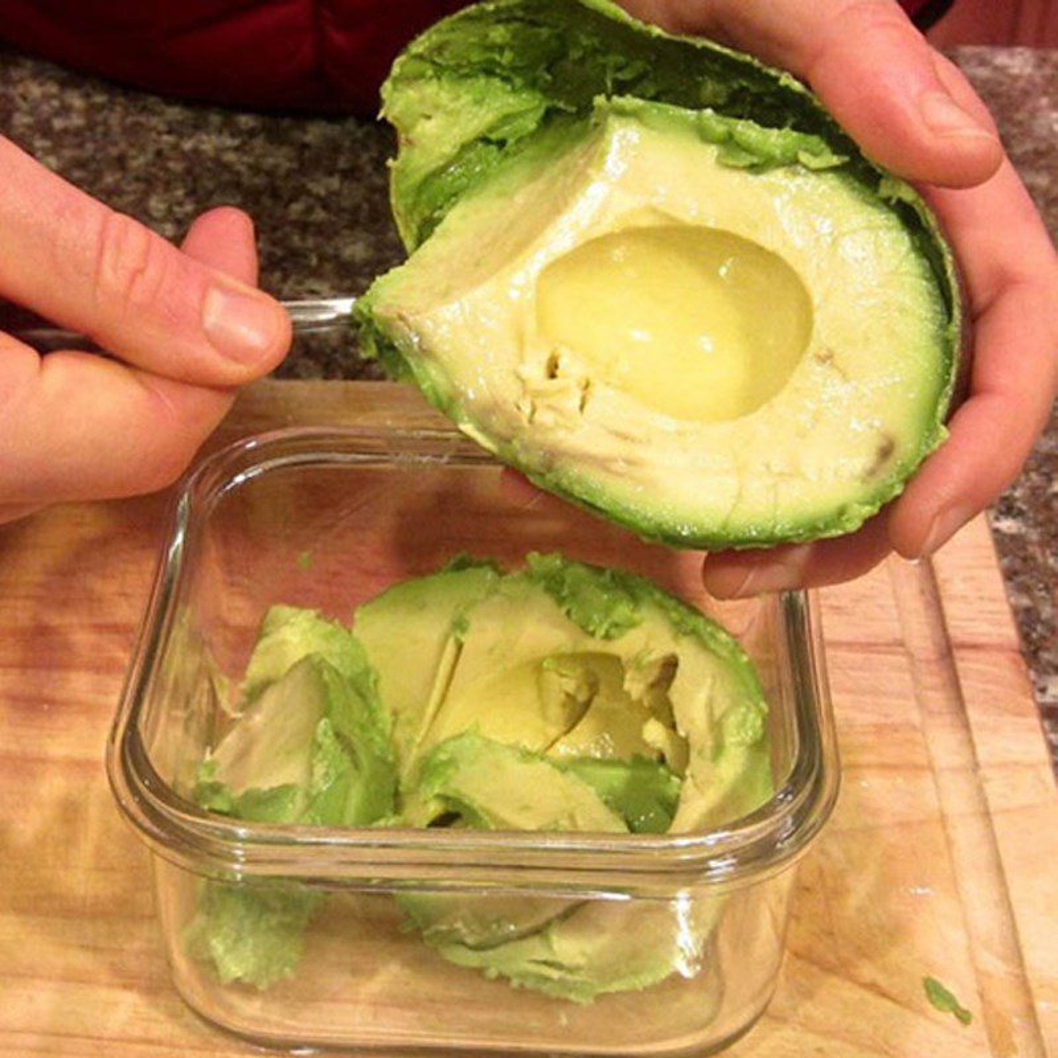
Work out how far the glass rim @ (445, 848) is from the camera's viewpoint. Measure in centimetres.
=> 42.7
